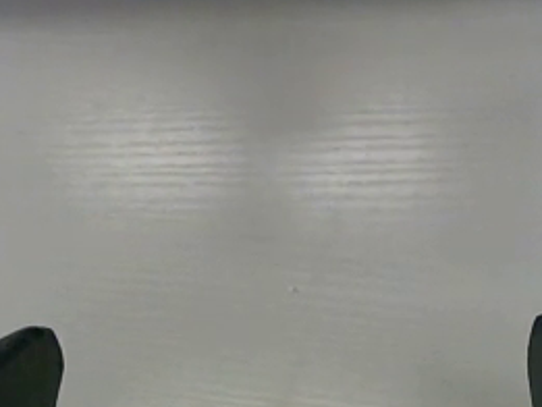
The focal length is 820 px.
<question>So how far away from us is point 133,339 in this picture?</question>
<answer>37.5 centimeters</answer>
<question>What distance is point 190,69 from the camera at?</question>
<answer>37.3 centimeters</answer>
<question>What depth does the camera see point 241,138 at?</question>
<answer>36.3 centimeters</answer>
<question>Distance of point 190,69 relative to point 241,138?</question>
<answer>4.0 centimeters</answer>
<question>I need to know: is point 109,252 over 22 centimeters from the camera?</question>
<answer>yes</answer>
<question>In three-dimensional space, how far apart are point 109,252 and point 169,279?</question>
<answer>3.3 centimeters</answer>
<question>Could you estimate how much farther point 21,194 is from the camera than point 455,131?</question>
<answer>6.6 centimeters</answer>
